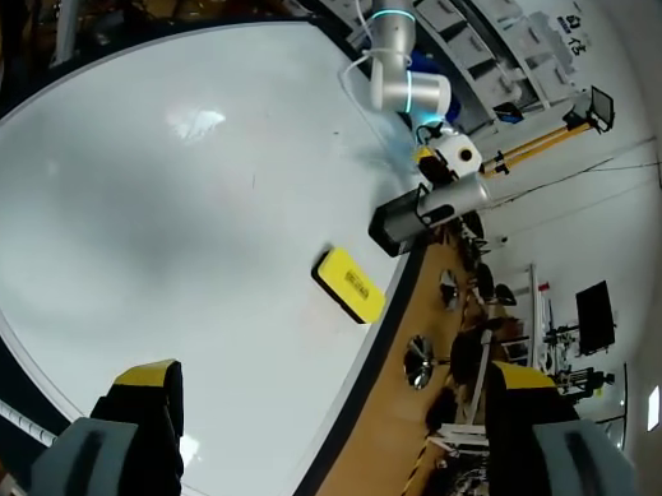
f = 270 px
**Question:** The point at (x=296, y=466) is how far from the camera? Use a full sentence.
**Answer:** The point at (x=296, y=466) is at a depth of 24 centimetres.

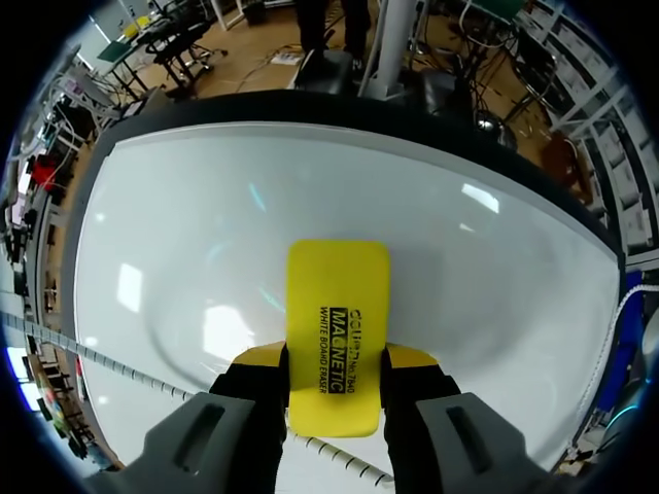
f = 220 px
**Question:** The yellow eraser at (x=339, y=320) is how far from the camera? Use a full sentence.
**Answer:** The yellow eraser at (x=339, y=320) is at a depth of 9 centimetres.

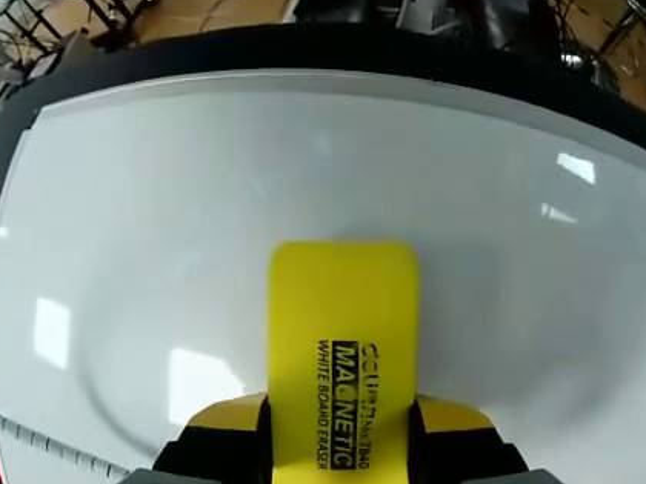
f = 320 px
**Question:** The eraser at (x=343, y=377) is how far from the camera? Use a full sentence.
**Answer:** The eraser at (x=343, y=377) is at a depth of 9 centimetres.

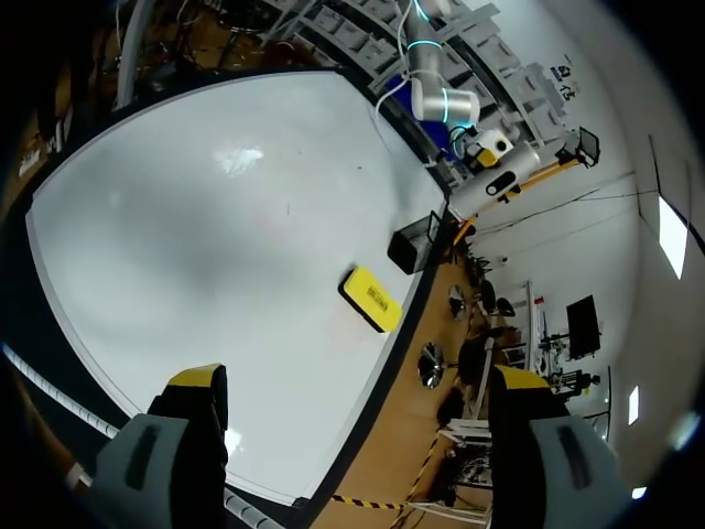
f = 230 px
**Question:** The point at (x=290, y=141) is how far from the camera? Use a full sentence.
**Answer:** The point at (x=290, y=141) is at a depth of 36 centimetres.

